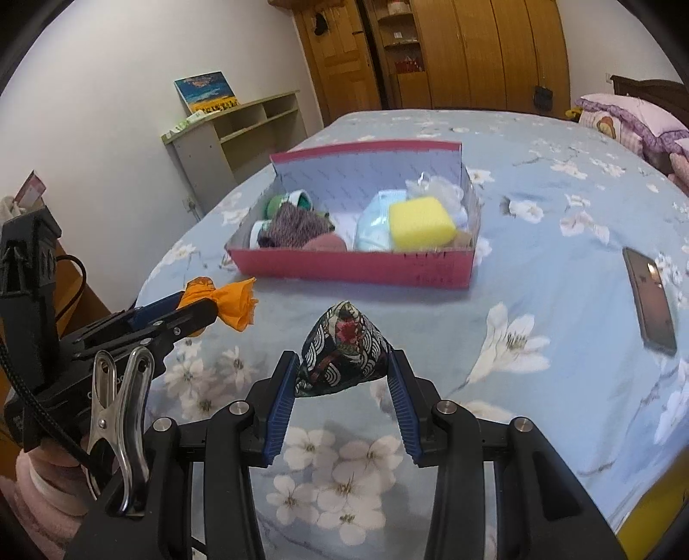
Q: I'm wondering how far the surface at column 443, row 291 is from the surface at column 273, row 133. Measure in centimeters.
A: about 238.1 cm
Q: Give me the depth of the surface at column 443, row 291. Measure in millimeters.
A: about 240 mm
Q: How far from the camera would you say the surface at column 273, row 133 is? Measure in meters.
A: about 2.021 m
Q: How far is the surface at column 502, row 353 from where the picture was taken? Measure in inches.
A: about 7.1 in
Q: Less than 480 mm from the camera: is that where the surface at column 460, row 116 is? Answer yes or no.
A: no
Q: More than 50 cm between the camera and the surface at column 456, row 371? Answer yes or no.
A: no
